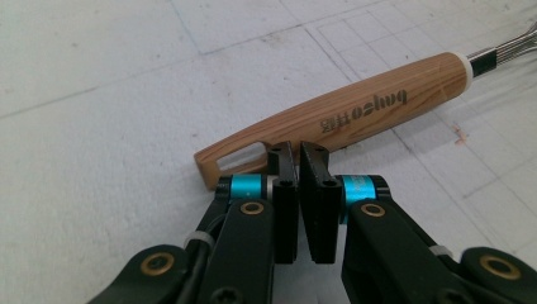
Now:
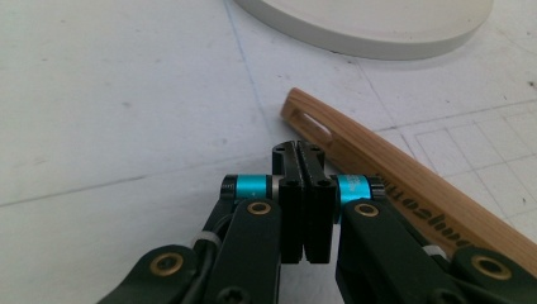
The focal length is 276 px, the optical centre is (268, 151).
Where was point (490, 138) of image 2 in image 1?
[381, 20]
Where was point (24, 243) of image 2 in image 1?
[7, 142]
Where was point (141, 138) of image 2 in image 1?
[90, 65]
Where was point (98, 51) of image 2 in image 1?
[44, 12]
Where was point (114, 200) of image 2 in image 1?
[74, 106]
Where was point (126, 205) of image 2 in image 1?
[83, 108]
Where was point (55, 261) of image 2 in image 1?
[33, 149]
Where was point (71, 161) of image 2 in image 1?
[35, 88]
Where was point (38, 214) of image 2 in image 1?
[15, 124]
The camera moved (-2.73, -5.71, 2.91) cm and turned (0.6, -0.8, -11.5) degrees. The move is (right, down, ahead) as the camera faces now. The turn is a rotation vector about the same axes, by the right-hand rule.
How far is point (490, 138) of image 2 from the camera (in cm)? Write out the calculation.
In image 1: (381, 20)
Lens distortion: small
Corrected for the turn = (381, 20) rotated by (-0.6, 0.8, 11.5) degrees = (409, 48)
Disparity in y = 48 - 138 = -90 px
Pixels from centre = 48 - 151 = -103 px
Depth = (focal length * move down - pixels from centre * move ahead) / disparity = (276 * (-5.71) - (-103) * 2.91) / (-90) = (-1575.96 - (-299.73)) / (-90) = -1276.23 / (-90) = 14.2 cm
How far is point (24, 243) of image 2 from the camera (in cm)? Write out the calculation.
In image 1: (7, 142)
Lens distortion: small
Corrected for the turn = (7, 142) rotated by (-0.6, 0.8, 11.5) degrees = (21, 94)
Disparity in y = 94 - 243 = -149 px
Pixels from centre = 94 - 151 = -57 px
Depth = (focal length * move down - pixels from centre * move ahead) / disparity = (276 * (-5.71) - (-57) * 2.91) / (-149) = (-1575.96 - (-165.87)) / (-149) = -1410.09 / (-149) = 9.5 cm
